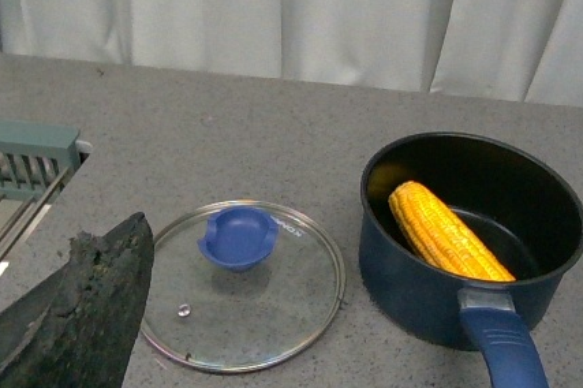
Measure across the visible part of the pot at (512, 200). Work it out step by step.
Physical span ≈ 13.5 cm
Edge pixels: (364, 282), (550, 299)
Apparent span = √((550 - 364)² + (299 - 282)²) = 187 px
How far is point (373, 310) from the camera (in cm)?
42.2
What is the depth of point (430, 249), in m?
0.410
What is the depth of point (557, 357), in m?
0.395
